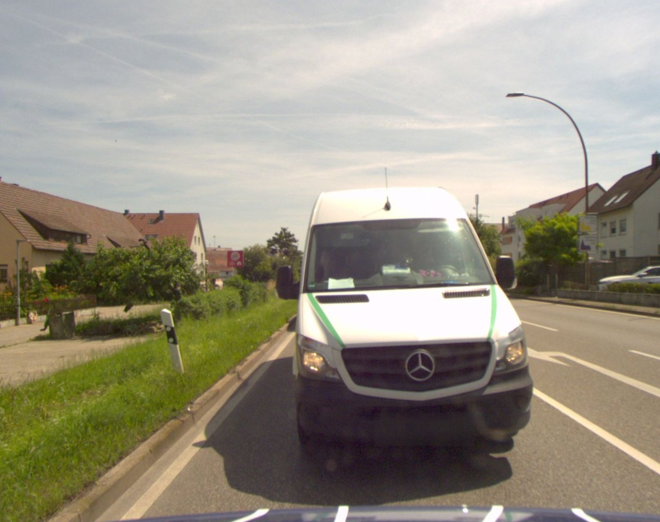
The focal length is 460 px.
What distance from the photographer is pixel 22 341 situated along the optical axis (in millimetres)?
17564

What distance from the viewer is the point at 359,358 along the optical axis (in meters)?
3.24

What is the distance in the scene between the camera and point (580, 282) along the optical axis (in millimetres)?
25253

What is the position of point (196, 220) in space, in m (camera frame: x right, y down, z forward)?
(-20.85, -6.23, 73.30)

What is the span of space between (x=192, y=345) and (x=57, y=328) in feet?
31.3

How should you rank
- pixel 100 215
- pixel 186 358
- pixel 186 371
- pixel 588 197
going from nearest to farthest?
1. pixel 186 371
2. pixel 186 358
3. pixel 100 215
4. pixel 588 197

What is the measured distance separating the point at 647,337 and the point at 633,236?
3640 cm

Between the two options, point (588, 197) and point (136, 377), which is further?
point (588, 197)

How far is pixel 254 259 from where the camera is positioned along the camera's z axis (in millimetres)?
47456

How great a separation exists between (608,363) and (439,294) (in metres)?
5.35

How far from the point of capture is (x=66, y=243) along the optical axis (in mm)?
40998

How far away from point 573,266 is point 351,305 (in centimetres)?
2446

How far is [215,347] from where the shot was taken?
9.45 metres

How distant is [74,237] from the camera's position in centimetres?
4207

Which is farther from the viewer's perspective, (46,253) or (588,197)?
(588,197)

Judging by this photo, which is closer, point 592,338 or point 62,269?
point 592,338

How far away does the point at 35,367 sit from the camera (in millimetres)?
11659

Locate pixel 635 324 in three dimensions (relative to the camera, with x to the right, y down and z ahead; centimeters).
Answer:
(871, 180, 1256)

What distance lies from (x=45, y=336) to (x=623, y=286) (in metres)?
23.5

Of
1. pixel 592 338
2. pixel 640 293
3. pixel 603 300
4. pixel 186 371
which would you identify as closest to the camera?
pixel 186 371

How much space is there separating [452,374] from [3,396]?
7337mm

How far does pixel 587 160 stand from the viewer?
2068 cm

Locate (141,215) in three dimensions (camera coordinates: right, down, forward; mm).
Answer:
(-29806, -7167, 74100)
